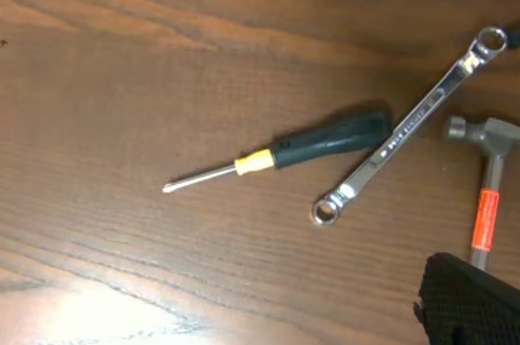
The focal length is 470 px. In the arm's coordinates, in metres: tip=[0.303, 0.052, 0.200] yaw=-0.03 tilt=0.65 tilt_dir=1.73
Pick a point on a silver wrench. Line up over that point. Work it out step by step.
Silver wrench: at (489, 44)
Where the gripper would land: (242, 244)
Error right in the picture ≈ 0.157 m
Error up in the picture ≈ 0.124 m
Picture right, in the arm's axes = (cos(yaw), sin(yaw)) = (cos(-0.03), sin(-0.03)) = (1.000, -0.030)
Picture up, in the arm's axes = (-sin(yaw), cos(yaw)) = (0.030, 1.000)
Move = error right * picture right + error up * picture up = 0.157 * (1.000, -0.030) + 0.124 * (0.030, 1.000) = (0.161, 0.119) m
Goal = tip + move = (0.303, 0.052) + (0.161, 0.119) = (0.464, 0.171) m
Length of the move = sqrt(0.161^2 + 0.119^2) = 0.200 m
Lined up to begin with (within 0.02 m)? 0.200 >= 0.02, so no
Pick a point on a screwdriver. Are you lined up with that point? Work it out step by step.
Screwdriver: at (359, 131)
Where the gripper would land: (242, 244)
Error right in the picture ≈ 0.073 m
Error up in the picture ≈ 0.069 m
Picture right, in the arm's axes = (cos(yaw), sin(yaw)) = (cos(-0.03), sin(-0.03)) = (1.000, -0.030)
Picture up, in the arm's axes = (-sin(yaw), cos(yaw)) = (0.030, 1.000)
Move = error right * picture right + error up * picture up = 0.073 * (1.000, -0.030) + 0.069 * (0.030, 1.000) = (0.075, 0.067) m
Goal = tip + move = (0.303, 0.052) + (0.075, 0.067) = (0.378, 0.119) m
Length of the move = sqrt(0.075^2 + 0.067^2) = 0.101 m
Lined up (within 0.02 m)? 0.101 >= 0.02, so no
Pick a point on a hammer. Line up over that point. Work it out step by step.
Hammer: at (495, 134)
Where the gripper would land: (242, 244)
Error right in the picture ≈ 0.153 m
Error up in the picture ≈ 0.067 m
Picture right, in the arm's axes = (cos(yaw), sin(yaw)) = (cos(-0.03), sin(-0.03)) = (1.000, -0.030)
Picture up, in the arm's axes = (-sin(yaw), cos(yaw)) = (0.030, 1.000)
Move = error right * picture right + error up * picture up = 0.153 * (1.000, -0.030) + 0.067 * (0.030, 1.000) = (0.155, 0.062) m
Goal = tip + move = (0.303, 0.052) + (0.155, 0.062) = (0.458, 0.114) m
Length of the move = sqrt(0.155^2 + 0.062^2) = 0.167 m
Lined up to begin with (within 0.02 m)? 0.167 >= 0.02, so no
